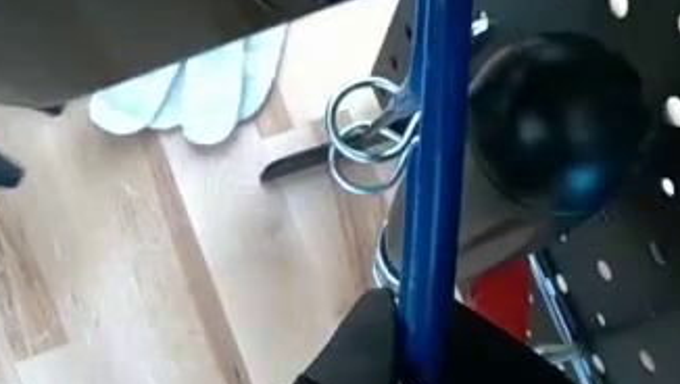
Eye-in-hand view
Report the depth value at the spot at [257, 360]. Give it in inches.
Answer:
approximately 11.6 inches
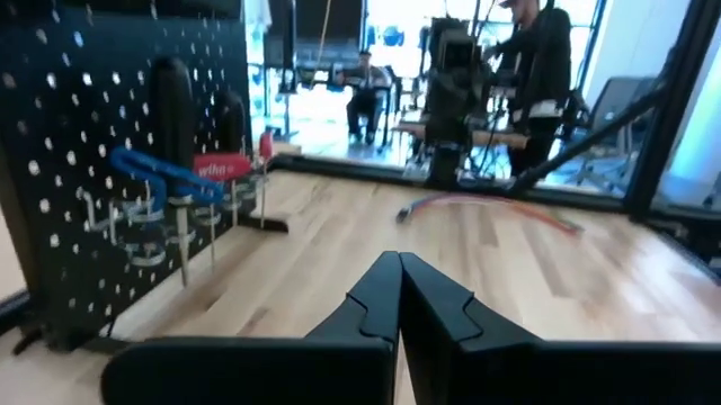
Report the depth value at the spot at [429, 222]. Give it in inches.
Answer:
approximately 20.5 inches
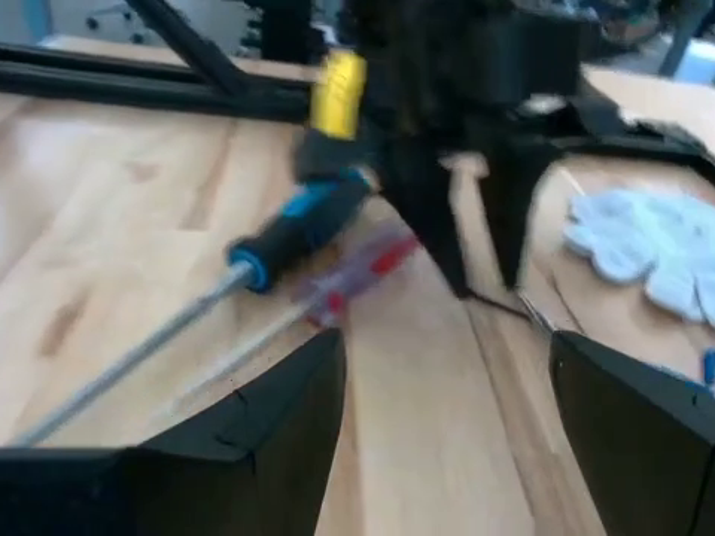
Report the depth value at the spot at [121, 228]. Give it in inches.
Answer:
approximately 12.3 inches
